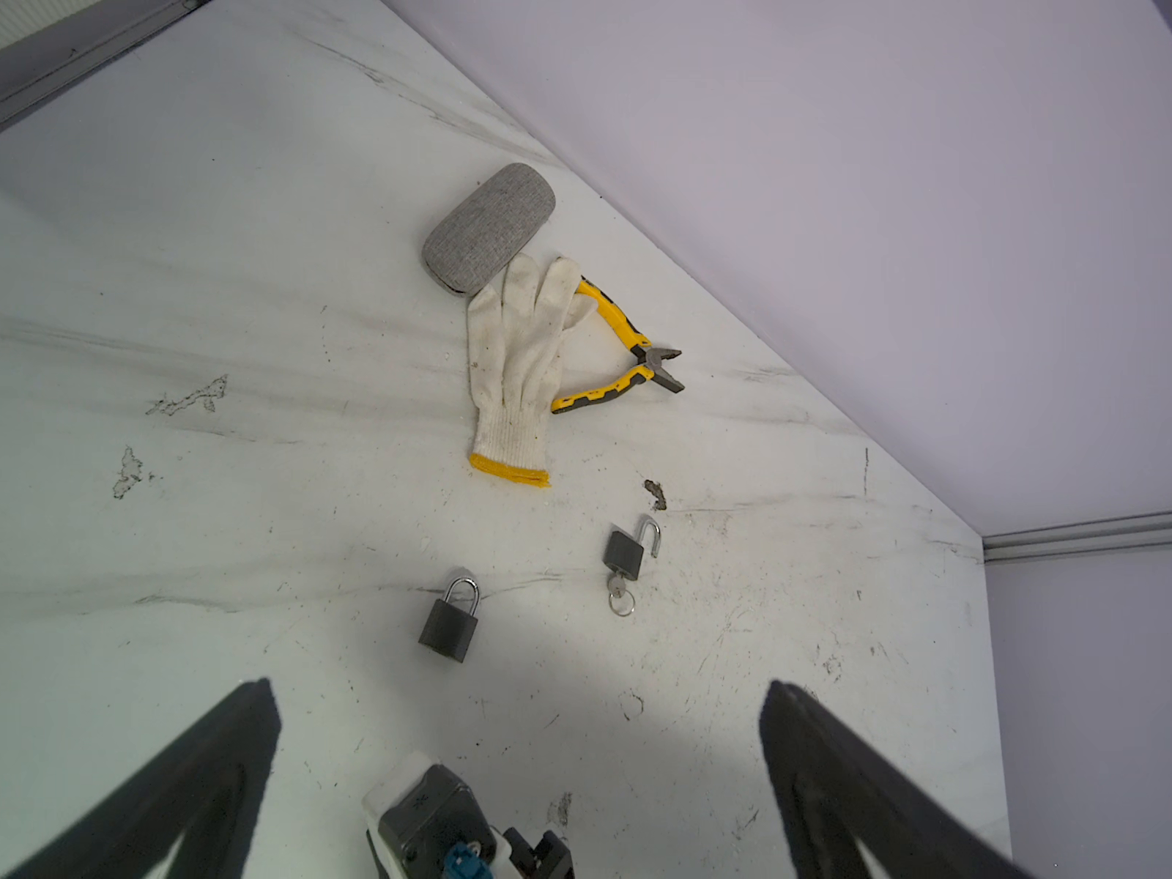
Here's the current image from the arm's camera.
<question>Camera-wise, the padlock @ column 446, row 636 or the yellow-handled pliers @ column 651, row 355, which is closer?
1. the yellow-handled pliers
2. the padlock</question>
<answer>2. the padlock</answer>
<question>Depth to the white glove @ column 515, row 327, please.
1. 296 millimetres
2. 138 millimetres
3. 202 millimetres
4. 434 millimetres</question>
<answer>4. 434 millimetres</answer>
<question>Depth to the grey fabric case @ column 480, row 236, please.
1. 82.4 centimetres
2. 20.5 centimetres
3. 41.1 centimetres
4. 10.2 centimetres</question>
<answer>3. 41.1 centimetres</answer>
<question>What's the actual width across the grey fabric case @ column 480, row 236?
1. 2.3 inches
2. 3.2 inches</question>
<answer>1. 2.3 inches</answer>
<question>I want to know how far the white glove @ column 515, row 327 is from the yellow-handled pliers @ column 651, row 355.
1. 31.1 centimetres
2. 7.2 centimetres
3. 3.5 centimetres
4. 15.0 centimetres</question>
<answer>4. 15.0 centimetres</answer>
